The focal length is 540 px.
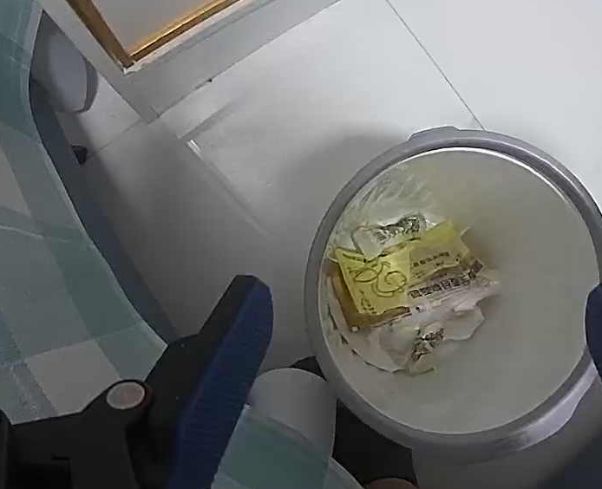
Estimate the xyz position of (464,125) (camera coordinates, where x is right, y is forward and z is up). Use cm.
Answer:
(17.7, 55.1, 12.9)

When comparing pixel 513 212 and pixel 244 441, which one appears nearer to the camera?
pixel 244 441

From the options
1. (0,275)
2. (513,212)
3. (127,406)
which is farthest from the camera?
(513,212)

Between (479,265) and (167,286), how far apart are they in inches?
12.42

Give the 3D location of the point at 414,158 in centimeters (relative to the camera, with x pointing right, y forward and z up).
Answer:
(7.0, 32.1, 5.3)

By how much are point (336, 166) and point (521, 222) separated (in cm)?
21.5

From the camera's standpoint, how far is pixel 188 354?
95mm

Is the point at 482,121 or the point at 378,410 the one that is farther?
the point at 482,121

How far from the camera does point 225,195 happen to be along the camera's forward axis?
554 mm

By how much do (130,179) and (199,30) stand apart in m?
0.191

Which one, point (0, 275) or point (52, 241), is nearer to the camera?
point (0, 275)

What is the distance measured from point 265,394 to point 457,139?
222 mm

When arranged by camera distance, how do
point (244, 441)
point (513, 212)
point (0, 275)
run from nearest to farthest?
1. point (0, 275)
2. point (244, 441)
3. point (513, 212)

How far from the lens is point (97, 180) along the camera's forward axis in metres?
0.557

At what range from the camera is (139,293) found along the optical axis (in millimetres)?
383

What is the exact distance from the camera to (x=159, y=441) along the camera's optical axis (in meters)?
0.077

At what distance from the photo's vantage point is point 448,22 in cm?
55.3

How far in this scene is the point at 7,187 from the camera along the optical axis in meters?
0.245

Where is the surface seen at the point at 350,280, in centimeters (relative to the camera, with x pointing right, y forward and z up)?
(4.6, 49.5, -3.3)

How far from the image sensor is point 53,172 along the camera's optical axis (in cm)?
33.5

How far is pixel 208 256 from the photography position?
21.74 inches

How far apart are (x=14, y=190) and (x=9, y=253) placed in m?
0.056

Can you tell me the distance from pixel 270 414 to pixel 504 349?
0.199 meters
